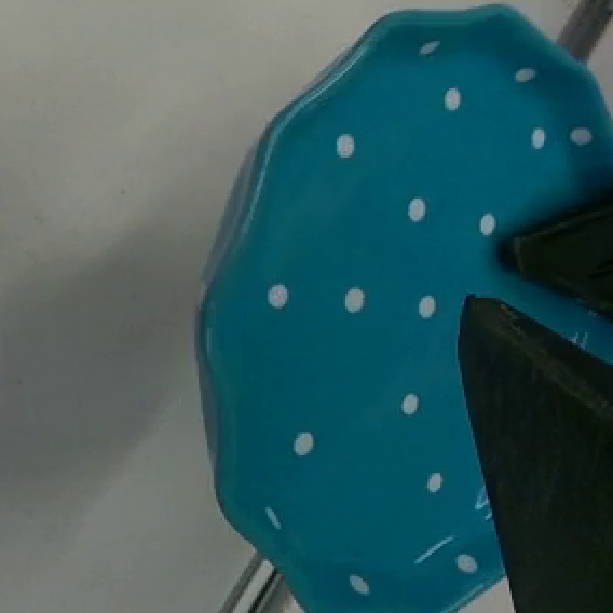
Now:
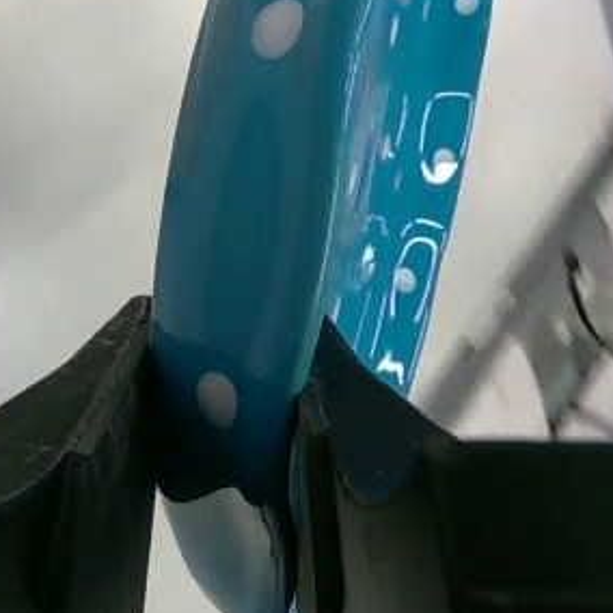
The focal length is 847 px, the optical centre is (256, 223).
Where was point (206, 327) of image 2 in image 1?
moved
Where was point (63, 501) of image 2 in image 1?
on the gripper
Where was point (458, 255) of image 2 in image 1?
hidden
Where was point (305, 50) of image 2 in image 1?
moved
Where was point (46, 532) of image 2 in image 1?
on the gripper
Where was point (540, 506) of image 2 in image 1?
on the gripper
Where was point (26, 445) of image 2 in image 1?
on the gripper
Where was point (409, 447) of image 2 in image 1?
on the gripper
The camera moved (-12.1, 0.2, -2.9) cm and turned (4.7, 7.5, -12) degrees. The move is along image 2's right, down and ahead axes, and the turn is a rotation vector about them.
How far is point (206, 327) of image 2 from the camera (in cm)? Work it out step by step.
Same point in image 1: it moved, so can't triangulate
Estimated depth ≈ 11.0 cm
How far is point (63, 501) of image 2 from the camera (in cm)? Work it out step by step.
Same point in image 1: it moves with the camera, so can't triangulate
Estimated depth ≈ 7.4 cm
